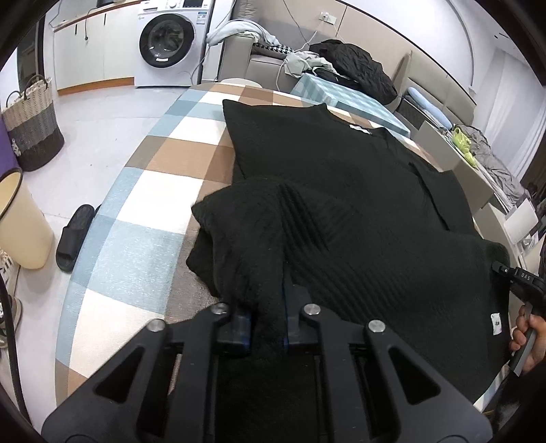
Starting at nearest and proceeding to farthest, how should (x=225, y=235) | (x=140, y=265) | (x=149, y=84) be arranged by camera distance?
(x=225, y=235) → (x=140, y=265) → (x=149, y=84)

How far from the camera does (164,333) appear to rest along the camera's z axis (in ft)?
0.213

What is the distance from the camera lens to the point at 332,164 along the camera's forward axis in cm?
28.2

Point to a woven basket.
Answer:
[32,126]

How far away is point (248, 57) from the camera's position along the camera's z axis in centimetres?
137.2

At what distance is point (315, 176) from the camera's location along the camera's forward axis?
253 mm

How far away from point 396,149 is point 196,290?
50.5 cm

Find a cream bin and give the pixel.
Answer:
(20, 221)

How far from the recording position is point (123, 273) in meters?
0.140

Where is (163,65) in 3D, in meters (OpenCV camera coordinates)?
(-1.024, -1.507, 1.522)

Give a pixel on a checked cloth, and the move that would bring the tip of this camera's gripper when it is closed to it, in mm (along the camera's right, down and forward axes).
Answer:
[136, 245], offset (-113, -10, 28)

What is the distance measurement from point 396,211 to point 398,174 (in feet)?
0.384

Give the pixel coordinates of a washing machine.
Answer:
(167, 41)

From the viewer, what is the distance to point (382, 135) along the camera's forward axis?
1.532 ft

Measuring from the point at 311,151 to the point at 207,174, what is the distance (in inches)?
5.97

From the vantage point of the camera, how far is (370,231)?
0.216 meters

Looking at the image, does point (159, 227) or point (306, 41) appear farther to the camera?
point (306, 41)

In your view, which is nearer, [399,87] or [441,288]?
[441,288]

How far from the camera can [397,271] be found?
0.188 m

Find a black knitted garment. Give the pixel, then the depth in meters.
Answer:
(341, 177), 0.268 meters

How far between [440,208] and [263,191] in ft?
1.230

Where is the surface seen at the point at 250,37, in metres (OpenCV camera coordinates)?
(-0.126, -1.438, 1.238)
